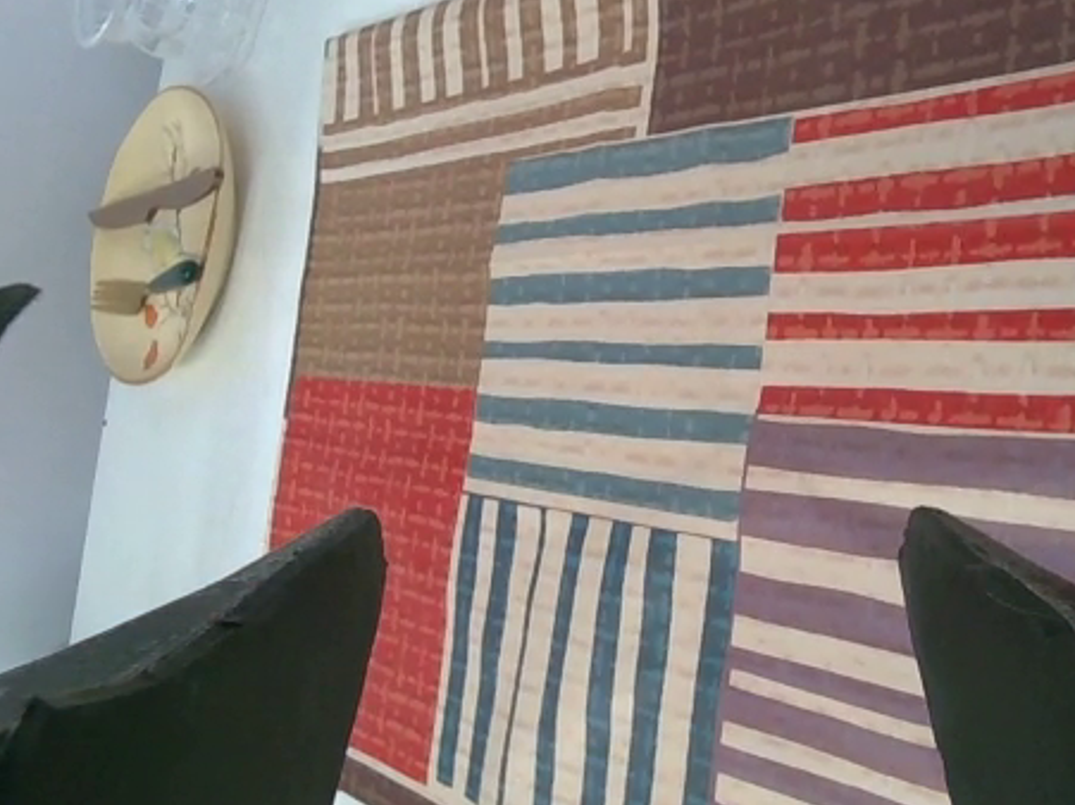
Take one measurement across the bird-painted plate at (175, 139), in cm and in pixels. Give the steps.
Real size ≈ 19.6 cm
Edge pixels: (162, 91), (162, 372)
Size in pixels = 372 - 91 = 281 px
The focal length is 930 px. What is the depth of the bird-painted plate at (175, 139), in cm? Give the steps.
Depth = focal length * real size / size in pixels = 930 * 19.6 / 281 = 64.9 cm
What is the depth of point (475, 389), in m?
0.417
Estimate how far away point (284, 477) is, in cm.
51.6
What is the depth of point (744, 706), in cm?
30.9
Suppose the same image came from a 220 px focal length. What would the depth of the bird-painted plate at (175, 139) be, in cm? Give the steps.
Depth = focal length * real size / size in pixels = 220 * 19.6 / 281 = 15.3 cm
